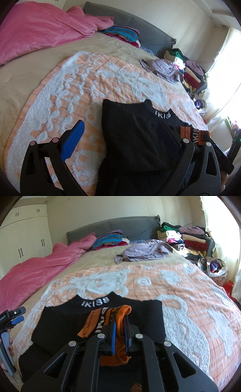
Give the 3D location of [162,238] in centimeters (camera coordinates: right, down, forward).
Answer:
(77.8, -103.2, 132.4)

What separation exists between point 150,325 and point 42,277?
2.780ft

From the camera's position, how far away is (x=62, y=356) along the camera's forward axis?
4.8cm

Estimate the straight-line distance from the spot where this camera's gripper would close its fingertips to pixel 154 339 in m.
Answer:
0.09

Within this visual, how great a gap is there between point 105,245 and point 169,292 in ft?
4.93

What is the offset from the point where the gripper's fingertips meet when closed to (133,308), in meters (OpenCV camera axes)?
(0.035, 0.001, 0.114)

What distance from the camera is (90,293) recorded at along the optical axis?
1.175ft

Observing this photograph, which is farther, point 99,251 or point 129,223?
point 129,223

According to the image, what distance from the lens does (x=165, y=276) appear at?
388 millimetres

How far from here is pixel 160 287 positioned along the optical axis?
0.33 m

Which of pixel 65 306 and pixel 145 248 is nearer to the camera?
pixel 65 306

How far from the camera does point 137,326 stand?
0.626 feet

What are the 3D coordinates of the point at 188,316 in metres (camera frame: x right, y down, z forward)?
(0.190, 0.058, 0.198)

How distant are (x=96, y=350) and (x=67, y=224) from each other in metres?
2.79

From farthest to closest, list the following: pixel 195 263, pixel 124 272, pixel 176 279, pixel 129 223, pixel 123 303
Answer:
pixel 129 223 > pixel 195 263 > pixel 124 272 > pixel 176 279 > pixel 123 303

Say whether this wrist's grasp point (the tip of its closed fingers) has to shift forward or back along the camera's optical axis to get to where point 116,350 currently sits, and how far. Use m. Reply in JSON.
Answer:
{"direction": "back", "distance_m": 0.034}

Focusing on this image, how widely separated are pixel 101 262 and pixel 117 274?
13.92 inches

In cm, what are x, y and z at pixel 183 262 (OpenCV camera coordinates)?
(46.6, -24.0, 53.5)

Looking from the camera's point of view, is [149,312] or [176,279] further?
[176,279]

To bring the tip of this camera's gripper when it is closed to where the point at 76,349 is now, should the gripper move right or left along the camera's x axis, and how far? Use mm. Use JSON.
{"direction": "left", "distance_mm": 36}

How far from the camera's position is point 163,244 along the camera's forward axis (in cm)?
62.8

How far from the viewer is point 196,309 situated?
0.20 m

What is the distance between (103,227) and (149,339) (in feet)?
6.99

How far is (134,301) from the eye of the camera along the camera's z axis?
27.0 cm

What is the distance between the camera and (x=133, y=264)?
0.58 metres

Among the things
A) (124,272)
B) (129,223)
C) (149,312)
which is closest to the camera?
(149,312)

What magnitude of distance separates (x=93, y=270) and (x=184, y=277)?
51.9cm
